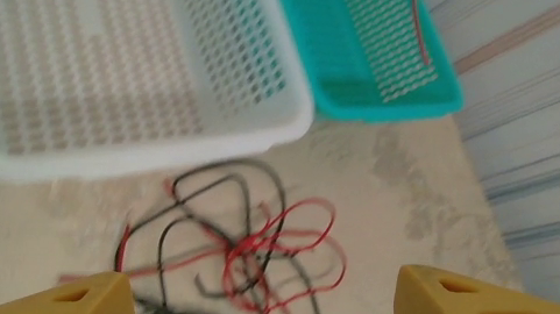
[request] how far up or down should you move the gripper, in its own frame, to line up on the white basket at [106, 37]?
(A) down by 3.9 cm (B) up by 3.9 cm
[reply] (A)
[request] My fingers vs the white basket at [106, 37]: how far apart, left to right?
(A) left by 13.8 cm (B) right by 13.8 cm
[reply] (A)
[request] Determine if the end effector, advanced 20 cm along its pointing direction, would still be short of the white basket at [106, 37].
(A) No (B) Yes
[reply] (B)
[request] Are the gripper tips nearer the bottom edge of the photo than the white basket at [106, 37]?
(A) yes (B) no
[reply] (A)
